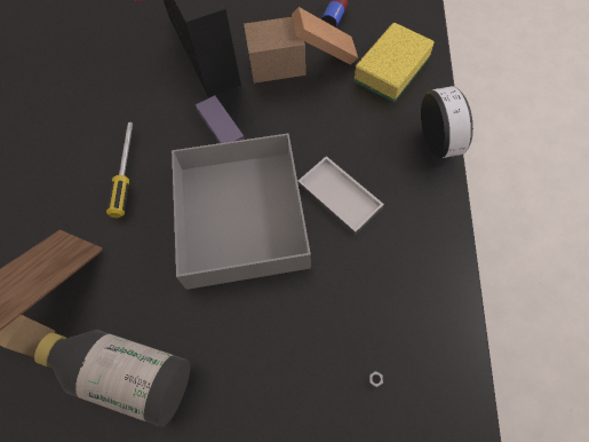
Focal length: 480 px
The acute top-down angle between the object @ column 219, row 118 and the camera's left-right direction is 58 degrees.
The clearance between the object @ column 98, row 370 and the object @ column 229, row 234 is 7 cm.
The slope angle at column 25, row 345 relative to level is 90 degrees.
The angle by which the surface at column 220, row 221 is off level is 0 degrees.
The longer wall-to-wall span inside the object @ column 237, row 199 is 15 cm.
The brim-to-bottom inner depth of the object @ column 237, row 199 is 4 cm.
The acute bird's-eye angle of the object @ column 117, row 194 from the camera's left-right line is 88 degrees.
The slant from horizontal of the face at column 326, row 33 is 41 degrees.
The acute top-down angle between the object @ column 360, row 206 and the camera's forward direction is 39 degrees.
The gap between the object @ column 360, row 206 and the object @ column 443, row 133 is 9 cm.
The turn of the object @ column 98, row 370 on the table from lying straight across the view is 18 degrees.
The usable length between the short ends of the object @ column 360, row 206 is 9 cm.
